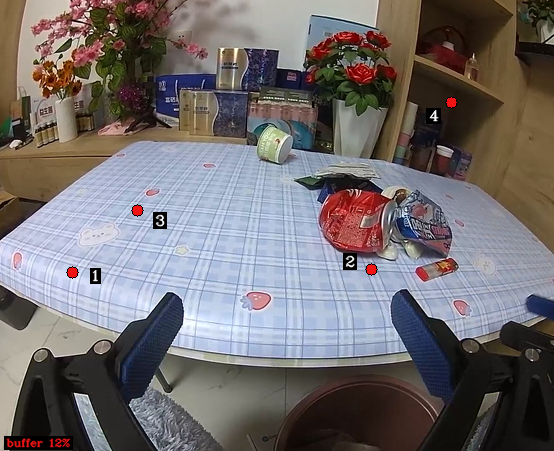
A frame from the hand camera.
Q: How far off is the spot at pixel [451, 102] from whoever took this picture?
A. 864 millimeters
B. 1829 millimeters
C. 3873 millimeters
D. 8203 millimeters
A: A
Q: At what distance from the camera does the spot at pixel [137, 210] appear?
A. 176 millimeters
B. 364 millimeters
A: B
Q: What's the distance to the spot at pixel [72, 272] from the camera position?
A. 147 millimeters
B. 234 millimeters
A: B
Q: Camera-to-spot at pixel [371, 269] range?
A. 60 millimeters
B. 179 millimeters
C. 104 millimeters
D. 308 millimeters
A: D
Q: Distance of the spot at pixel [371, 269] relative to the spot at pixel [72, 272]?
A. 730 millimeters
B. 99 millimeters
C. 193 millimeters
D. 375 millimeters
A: D
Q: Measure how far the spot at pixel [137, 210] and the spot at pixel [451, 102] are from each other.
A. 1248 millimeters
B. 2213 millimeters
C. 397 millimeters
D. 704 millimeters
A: A
